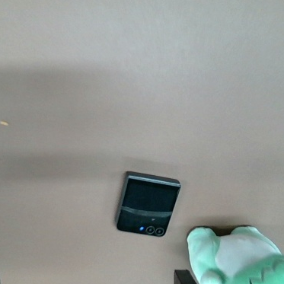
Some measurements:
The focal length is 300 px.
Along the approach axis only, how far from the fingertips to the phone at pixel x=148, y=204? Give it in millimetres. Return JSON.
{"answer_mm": 228}

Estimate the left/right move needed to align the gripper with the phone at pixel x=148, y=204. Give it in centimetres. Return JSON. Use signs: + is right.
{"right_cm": 6.9}

